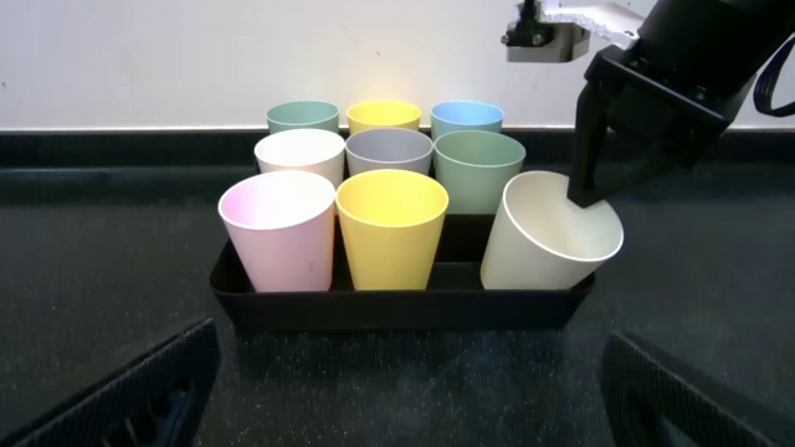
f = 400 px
- If we cropped this photo down to only its left half, would the cream cup still be in it?
= no
- To centre the cream cup in the shot, which way should the camera pan, right or left?
= right
